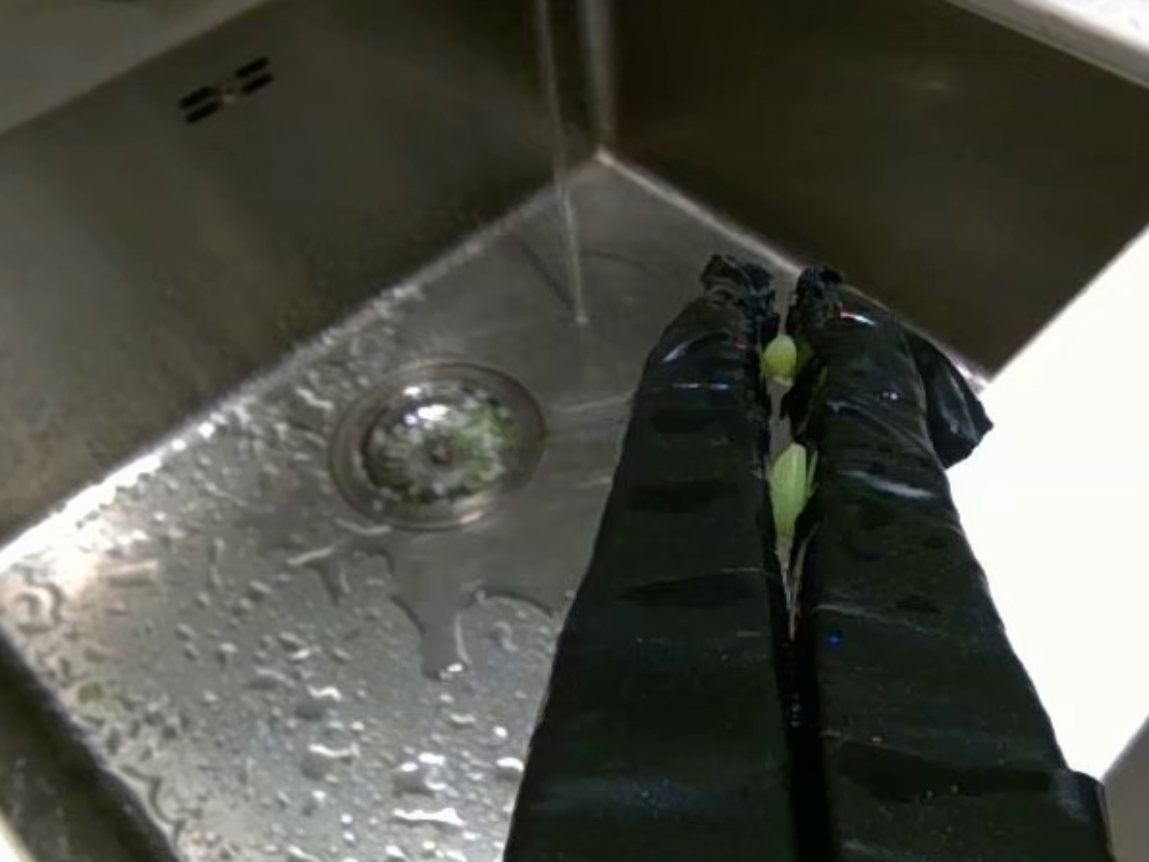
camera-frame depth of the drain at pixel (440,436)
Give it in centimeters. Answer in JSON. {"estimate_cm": 67.3}
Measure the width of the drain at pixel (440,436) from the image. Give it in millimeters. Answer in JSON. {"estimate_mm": 111}
